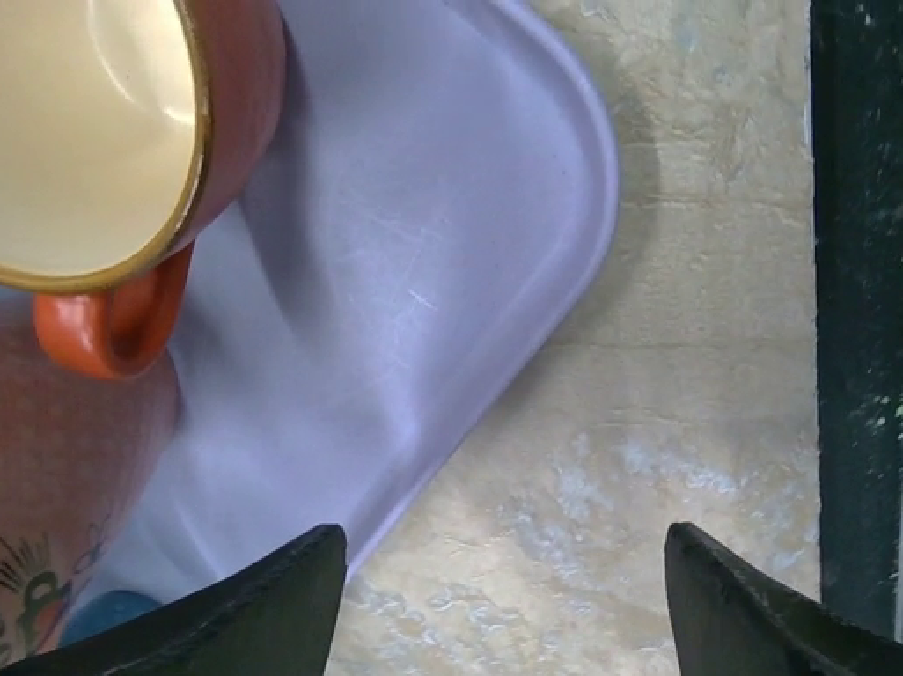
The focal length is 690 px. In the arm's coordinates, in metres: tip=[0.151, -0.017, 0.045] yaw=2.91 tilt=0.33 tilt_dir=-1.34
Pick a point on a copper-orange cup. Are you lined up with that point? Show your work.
Copper-orange cup: at (236, 88)
Where the gripper would land: (529, 453)
Error right in the picture ≈ -0.033 m
Error up in the picture ≈ 0.090 m
Picture right, in the arm's axes = (cos(yaw), sin(yaw)) = (cos(2.91), sin(2.91)) = (-0.973, 0.230)
Picture up, in the arm's axes = (-sin(yaw), cos(yaw)) = (-0.230, -0.973)
Move = error right × picture right + error up × picture up = -0.033 × (-0.973, 0.230) + 0.090 × (-0.230, -0.973) = (0.011, -0.095) m
Target = tip + move = (0.151, -0.017) + (0.011, -0.095) = (0.162, -0.112) m
Length of the move = √(0.011² + (-0.095)²) = 0.096 m
Lined up (within 0.02 m)? 0.096 ≥ 0.02, so no
